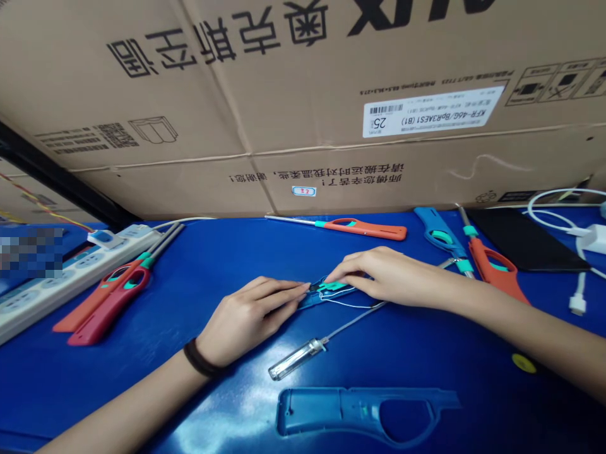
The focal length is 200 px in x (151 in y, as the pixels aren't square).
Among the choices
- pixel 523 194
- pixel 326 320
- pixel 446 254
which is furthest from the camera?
pixel 523 194

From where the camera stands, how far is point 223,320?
0.20 m

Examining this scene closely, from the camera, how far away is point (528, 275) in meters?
0.24

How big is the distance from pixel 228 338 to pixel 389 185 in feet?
1.15

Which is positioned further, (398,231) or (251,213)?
(251,213)

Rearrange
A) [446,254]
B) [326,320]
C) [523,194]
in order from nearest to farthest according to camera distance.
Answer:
[326,320] → [446,254] → [523,194]

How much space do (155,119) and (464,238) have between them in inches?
19.81

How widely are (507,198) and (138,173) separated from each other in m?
0.67

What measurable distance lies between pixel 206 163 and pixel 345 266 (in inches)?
12.23

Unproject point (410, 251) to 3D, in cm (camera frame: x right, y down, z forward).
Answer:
(17.2, 5.2, 31.3)

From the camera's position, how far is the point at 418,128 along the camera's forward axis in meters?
0.25

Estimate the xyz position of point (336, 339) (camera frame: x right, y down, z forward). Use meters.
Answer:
(0.037, 0.161, 0.218)

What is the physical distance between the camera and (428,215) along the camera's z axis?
1.157 ft

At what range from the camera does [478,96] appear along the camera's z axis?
21.7 cm

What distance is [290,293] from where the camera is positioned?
0.24 m

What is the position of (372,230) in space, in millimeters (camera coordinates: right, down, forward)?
(118, 7, 336)

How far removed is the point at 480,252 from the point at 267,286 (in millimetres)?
287

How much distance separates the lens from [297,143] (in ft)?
0.95

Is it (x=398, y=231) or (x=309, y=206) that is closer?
(x=398, y=231)

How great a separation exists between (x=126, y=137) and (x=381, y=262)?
16.83 inches

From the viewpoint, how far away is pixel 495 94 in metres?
0.21

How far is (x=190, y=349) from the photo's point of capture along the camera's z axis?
20.7 cm
